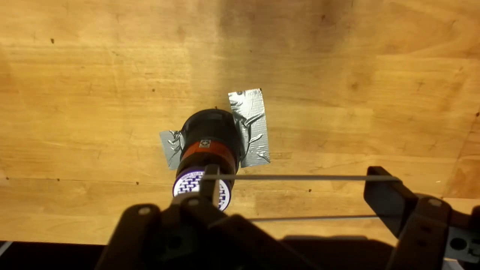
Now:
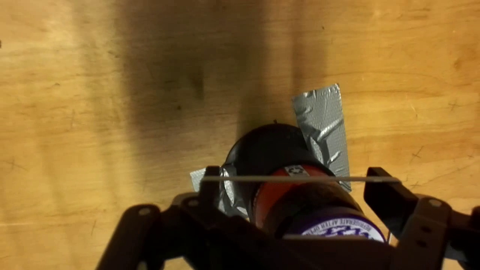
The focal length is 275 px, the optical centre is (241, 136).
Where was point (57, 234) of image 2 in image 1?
[79, 155]
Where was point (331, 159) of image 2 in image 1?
[255, 138]
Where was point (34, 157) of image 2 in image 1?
[68, 107]
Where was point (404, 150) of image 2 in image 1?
[311, 141]
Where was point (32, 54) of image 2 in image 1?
[69, 48]
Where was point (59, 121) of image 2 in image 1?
[82, 88]
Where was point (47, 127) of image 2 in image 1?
[76, 91]
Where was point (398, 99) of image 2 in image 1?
[307, 105]
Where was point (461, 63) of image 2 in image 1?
[358, 86]
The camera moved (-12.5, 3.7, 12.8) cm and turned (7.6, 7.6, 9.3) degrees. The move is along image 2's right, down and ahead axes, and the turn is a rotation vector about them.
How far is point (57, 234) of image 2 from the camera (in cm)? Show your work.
Match in image 1: (79, 155)
Lens distortion: small
With the camera's turn undone = (79, 155) rotated by (-7.6, -7.6, -9.3) degrees = (29, 228)
Shift in x = 29 - 57 = -28 px
Pixels from centre = 29 - 241 = -212 px
Depth = (focal length * move right - pixels from centre * move ahead) / shift = (275 * (-12.5) - (-212) * 12.8) / (-28) = (-3437.5 - (-2713.6)) / (-28) = -723.9 / (-28) = 25.9 cm
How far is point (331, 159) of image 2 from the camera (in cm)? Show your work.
Match in image 1: (255, 138)
Lens distortion: small
With the camera's turn undone = (255, 138) rotated by (-7.6, -7.6, -9.3) degrees = (222, 175)
Shift in x = 222 - 331 = -109 px
Pixels from centre = 222 - 241 = -19 px
Depth = (focal length * move right - pixels from centre * move ahead) / shift = (275 * (-12.5) - (-19) * 12.8) / (-109) = (-3437.5 - (-243.2)) / (-109) = -3194.3 / (-109) = 29.3 cm
